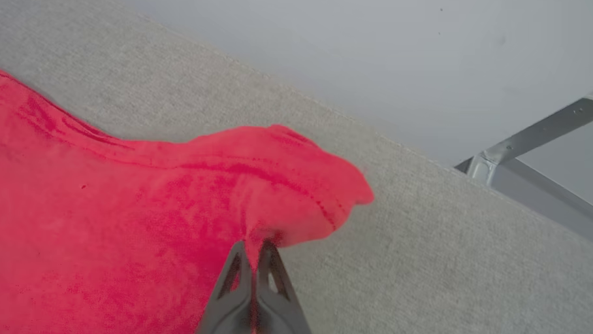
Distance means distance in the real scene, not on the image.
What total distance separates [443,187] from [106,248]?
0.745ft

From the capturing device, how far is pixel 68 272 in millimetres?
154

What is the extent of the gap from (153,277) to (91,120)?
0.113 m

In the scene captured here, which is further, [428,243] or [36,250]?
[428,243]

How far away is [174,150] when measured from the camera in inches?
7.54

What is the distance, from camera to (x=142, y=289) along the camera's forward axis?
160mm

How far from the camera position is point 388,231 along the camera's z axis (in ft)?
0.722

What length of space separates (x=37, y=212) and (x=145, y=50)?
0.450 ft

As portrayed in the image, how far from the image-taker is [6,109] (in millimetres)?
184

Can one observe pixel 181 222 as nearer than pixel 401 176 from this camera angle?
Yes

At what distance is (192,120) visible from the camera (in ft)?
0.708

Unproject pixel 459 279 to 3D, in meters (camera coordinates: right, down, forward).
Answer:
(0.105, 0.074, 0.220)

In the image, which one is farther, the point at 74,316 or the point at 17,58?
the point at 17,58

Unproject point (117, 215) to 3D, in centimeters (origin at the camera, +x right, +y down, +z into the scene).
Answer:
(-10.5, 2.8, 17.4)

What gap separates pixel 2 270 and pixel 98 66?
0.146 metres

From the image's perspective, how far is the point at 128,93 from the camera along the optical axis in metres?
0.212

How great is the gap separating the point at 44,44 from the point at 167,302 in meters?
0.205

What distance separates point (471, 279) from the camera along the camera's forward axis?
0.222m

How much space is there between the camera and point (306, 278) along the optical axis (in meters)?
0.193

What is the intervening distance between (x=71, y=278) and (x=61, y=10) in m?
0.205

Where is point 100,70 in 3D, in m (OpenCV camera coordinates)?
(-0.138, -0.069, 0.214)
